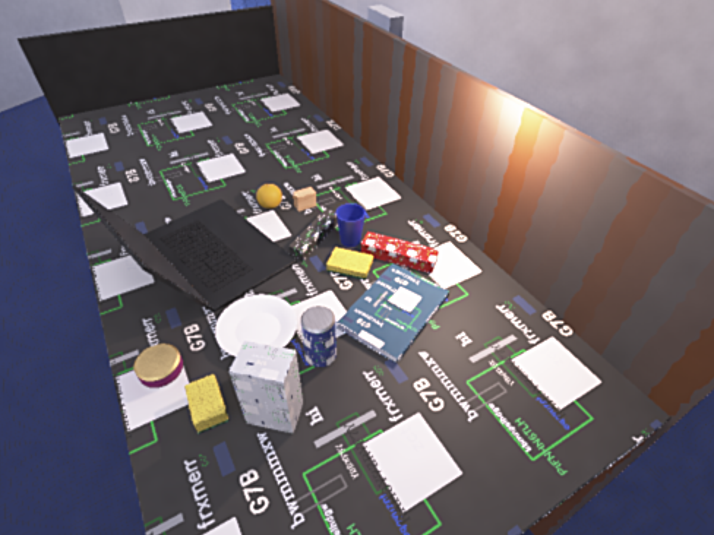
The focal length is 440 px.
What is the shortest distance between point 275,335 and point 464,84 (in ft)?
2.302

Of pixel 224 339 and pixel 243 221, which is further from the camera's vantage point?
pixel 243 221

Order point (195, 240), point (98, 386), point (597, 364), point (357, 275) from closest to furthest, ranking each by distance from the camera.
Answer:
point (597, 364), point (357, 275), point (195, 240), point (98, 386)

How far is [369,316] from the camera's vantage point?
38.20 inches

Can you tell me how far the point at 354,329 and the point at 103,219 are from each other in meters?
0.562

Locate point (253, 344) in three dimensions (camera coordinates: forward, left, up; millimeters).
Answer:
(725, 169, -126)

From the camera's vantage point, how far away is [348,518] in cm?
70.1

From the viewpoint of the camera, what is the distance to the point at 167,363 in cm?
85.9

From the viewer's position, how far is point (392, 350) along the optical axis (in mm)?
908

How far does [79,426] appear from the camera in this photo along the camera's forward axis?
1.660 metres

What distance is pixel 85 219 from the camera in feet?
4.015

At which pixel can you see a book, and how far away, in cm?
(392, 312), 98.0 cm

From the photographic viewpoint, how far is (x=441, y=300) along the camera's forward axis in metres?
1.007

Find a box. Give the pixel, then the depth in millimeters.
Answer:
[400, 252], 1090 millimeters

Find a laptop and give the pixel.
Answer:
[201, 252]

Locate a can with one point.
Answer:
(158, 366)

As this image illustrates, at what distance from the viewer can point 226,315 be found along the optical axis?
3.173 feet

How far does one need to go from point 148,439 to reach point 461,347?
626mm

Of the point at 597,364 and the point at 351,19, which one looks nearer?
the point at 597,364

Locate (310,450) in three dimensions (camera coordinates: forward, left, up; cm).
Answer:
(77.6, 8.1, -32.3)

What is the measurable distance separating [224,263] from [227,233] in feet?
0.391
